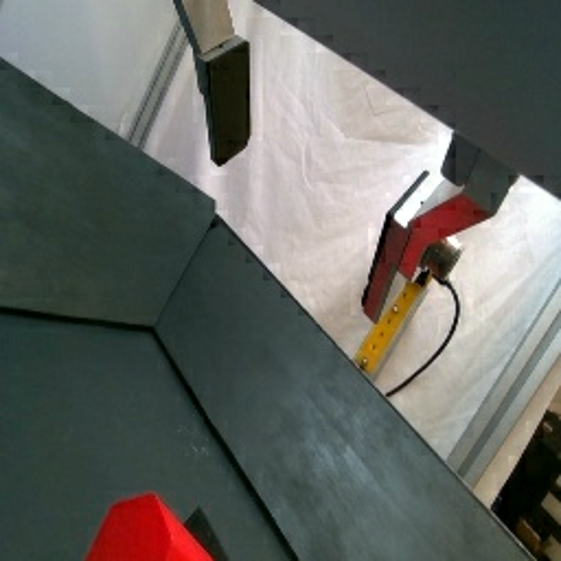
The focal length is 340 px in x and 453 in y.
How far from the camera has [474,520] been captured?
40.3cm

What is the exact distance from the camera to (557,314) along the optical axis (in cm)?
45.3

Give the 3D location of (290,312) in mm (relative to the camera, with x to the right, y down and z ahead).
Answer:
(27, 36, 553)

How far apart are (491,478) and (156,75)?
3.324 ft

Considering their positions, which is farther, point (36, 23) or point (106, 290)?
point (36, 23)

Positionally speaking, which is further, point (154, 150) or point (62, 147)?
point (154, 150)

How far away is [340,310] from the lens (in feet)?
2.04

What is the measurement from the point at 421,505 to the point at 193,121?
2.651 ft

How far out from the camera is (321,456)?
43.3 centimetres

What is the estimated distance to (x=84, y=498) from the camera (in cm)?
27.9

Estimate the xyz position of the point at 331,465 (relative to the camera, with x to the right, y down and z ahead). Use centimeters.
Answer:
(7.3, 17.2, 42.8)

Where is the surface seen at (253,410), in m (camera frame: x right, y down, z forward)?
(-0.028, 0.129, 0.461)

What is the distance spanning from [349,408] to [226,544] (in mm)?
211

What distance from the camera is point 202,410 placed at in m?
0.47

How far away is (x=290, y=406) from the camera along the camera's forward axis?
467 mm

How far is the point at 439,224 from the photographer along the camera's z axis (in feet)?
0.33

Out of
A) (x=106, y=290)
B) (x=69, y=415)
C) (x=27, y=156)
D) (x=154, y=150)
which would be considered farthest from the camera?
(x=154, y=150)

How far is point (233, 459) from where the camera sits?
432 millimetres

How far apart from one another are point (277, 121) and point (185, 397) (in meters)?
0.52

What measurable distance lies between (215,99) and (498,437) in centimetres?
50.1

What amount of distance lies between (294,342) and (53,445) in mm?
321

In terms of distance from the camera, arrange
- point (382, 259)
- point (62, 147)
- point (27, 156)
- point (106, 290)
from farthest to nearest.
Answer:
point (106, 290) → point (62, 147) → point (27, 156) → point (382, 259)

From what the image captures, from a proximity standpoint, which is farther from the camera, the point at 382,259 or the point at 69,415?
the point at 69,415
